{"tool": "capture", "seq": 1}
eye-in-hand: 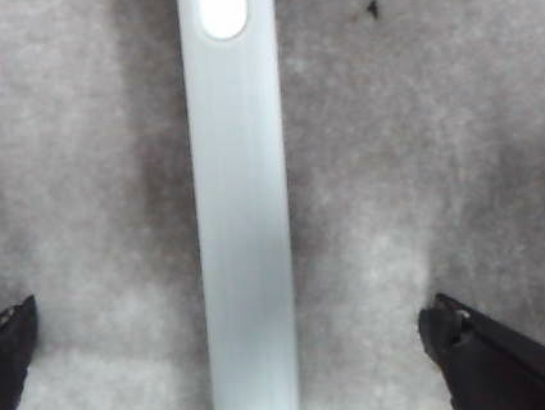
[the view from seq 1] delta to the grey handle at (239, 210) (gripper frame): Right: 0 cm, up: 3 cm and back: 1 cm
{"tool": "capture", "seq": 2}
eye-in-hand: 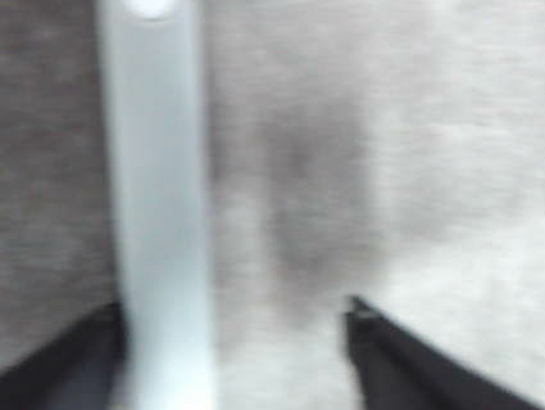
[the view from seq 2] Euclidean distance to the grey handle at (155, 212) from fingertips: 3 cm
